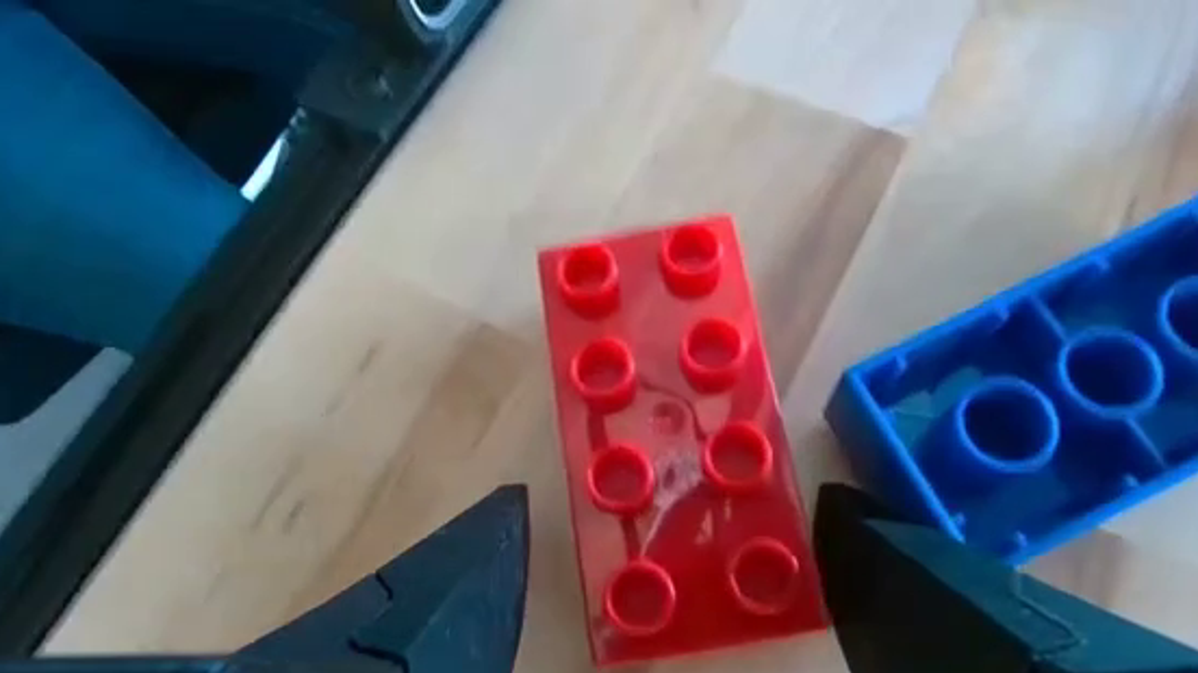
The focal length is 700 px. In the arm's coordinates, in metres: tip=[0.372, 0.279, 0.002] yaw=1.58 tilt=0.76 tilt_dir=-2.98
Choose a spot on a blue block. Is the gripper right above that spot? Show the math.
Blue block: pixel (1110, 376)
Where the gripper would land: (684, 512)
Gap right in the image ≈ 0.060 m
Gap up in the image ≈ 0.015 m
Image right, in the arm's axes = (cos(yaw), sin(yaw)) = (cos(1.58), sin(1.58)) = (-0.009, 1.000)
Image up, in the arm's axes = (-sin(yaw), cos(yaw)) = (-1.000, -0.009)
Move = gap right × image right + gap up × image up = 0.060 × (-0.009, 1.000) + 0.015 × (-1.000, -0.009) = (-0.016, 0.060) m
Goal = tip + move = (0.372, 0.279) + (-0.016, 0.060) = (0.356, 0.339) m
Length of the move = √((-0.016)² + 0.060²) = 0.062 m
Lined up (within 0.02 m)? 0.062 ≥ 0.02, so no
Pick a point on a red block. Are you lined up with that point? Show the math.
Red block: pixel (699, 576)
Where the gripper would land: (684, 512)
Gap right in the image ≈ 0.002 m
Gap up in the image ≈ -0.012 m
Image right, in the arm's axes = (cos(yaw), sin(yaw)) = (cos(1.58), sin(1.58)) = (-0.009, 1.000)
Image up, in the arm's axes = (-sin(yaw), cos(yaw)) = (-1.000, -0.009)
Move = gap right × image right + gap up × image up = 0.002 × (-0.009, 1.000) + (-0.012) × (-1.000, -0.009) = (0.012, 0.002) m
Goal = tip + move = (0.372, 0.279) + (0.012, 0.002) = (0.384, 0.281) m
Length of the move = √(0.012² + 0.002²) = 0.012 m
Lined up (within 0.02 m)? 0.012 < 0.02, so yes
